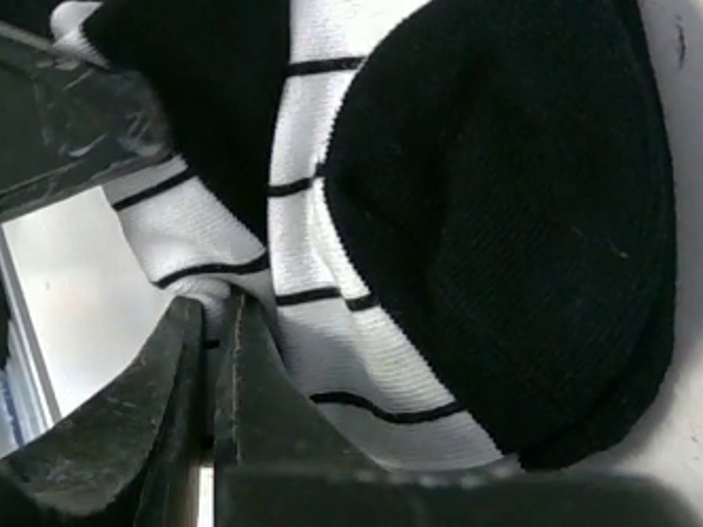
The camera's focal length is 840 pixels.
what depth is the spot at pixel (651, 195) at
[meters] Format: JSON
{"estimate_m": 0.088}
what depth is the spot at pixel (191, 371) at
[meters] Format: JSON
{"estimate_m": 0.106}
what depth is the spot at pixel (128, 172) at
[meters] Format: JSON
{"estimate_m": 0.128}
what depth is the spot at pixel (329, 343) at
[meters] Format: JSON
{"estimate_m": 0.126}
